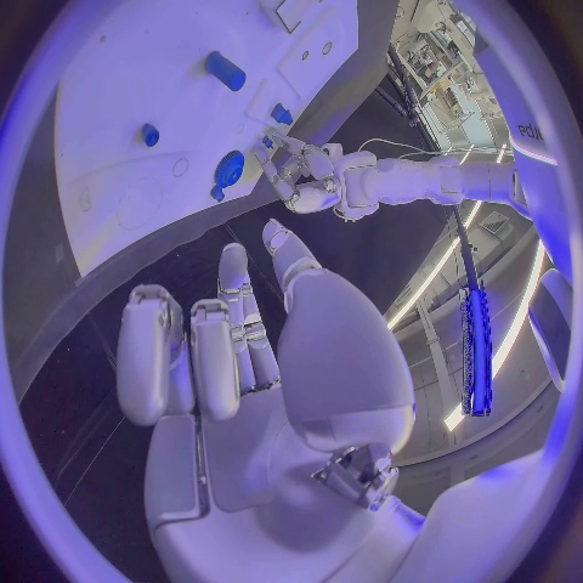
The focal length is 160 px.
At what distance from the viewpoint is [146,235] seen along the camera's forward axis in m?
0.19

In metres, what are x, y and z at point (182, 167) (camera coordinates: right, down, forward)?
(-0.136, -0.130, 0.168)

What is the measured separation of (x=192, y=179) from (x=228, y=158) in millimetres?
65

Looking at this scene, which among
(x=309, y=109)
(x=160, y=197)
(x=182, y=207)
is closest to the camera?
(x=160, y=197)

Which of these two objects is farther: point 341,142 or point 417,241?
point 417,241

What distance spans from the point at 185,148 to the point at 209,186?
104 millimetres

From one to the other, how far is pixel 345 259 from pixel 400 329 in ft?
9.53

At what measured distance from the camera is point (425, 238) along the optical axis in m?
0.77

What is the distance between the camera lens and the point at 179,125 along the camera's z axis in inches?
4.60

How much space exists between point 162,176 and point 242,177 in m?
0.21

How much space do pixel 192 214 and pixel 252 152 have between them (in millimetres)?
150

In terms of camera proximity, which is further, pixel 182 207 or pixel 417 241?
pixel 417 241

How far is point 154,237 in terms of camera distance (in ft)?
0.70

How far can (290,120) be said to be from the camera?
24.0 cm

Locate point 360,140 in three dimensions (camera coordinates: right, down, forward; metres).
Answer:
(0.324, -0.526, 0.561)

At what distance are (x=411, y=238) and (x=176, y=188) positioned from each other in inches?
42.48

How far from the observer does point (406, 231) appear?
2.534 ft

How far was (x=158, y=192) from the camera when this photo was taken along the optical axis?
161 mm

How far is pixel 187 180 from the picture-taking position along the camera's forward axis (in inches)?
7.66

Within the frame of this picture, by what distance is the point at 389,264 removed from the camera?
864 mm

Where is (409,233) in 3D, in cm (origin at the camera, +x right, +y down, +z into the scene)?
(72.0, -26.4, 77.3)

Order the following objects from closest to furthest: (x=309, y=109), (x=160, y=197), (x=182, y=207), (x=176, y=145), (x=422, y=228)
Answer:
(x=176, y=145) < (x=160, y=197) < (x=182, y=207) < (x=309, y=109) < (x=422, y=228)

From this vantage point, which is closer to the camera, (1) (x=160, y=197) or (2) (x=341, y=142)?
(1) (x=160, y=197)
